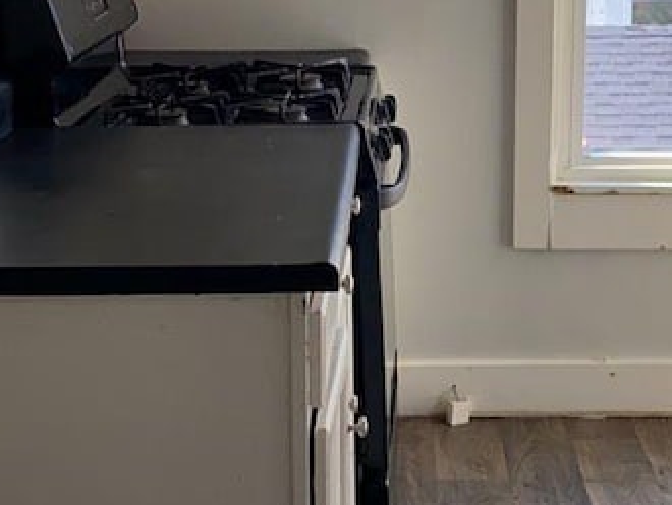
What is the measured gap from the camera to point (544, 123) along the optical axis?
360 centimetres

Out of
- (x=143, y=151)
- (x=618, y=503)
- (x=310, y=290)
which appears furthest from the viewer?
(x=618, y=503)

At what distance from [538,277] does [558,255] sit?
0.24 ft

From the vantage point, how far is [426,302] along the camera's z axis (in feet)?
12.3

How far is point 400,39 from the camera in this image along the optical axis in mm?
3623

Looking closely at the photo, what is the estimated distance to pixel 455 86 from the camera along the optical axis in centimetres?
364

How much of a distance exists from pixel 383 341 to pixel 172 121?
1.74 feet

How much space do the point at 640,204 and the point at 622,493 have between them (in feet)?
2.33

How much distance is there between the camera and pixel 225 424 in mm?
1781

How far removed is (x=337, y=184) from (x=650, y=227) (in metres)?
1.65

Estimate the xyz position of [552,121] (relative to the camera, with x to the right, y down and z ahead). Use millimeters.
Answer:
(498, -302, 3636)

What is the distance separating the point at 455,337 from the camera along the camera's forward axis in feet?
12.4

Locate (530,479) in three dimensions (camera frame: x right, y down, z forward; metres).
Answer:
(0.42, 0.49, 3.40)

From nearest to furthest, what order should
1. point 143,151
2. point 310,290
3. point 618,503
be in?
point 310,290
point 143,151
point 618,503

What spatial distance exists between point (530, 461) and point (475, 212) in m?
0.60

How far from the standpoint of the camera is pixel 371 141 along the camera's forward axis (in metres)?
2.77

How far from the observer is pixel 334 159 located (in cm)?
233

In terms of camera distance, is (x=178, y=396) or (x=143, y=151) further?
(x=143, y=151)

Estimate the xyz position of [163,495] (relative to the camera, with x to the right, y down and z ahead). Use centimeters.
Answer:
(-19, 27, 180)

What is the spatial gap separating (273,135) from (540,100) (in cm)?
122

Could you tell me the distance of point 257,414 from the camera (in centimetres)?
178

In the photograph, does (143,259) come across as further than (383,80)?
No
